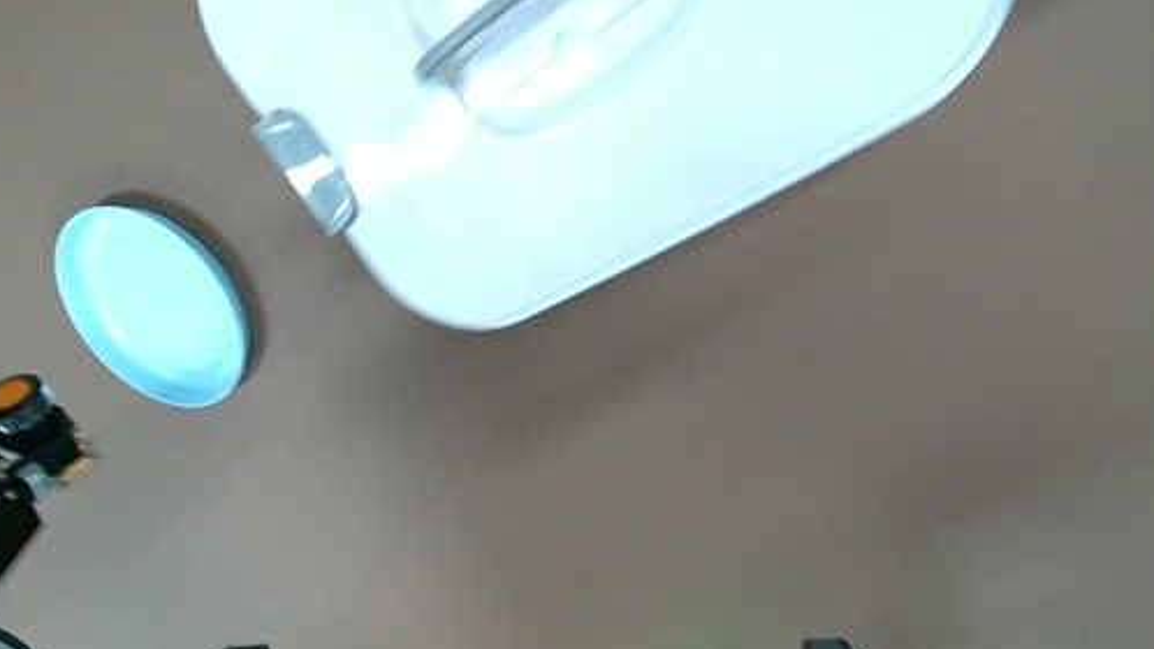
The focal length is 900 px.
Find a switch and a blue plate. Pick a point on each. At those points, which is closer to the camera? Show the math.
Switch: pixel (12, 397), depth ≈ 39.8 cm
Blue plate: pixel (147, 304), depth ≈ 75.7 cm
Compare the depths: 39.8 < 75.7
Closer: switch
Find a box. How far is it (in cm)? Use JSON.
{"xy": [619, 31], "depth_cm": 36.5}
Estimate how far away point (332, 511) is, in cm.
80.8
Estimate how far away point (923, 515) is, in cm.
60.9
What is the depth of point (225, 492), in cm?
84.6
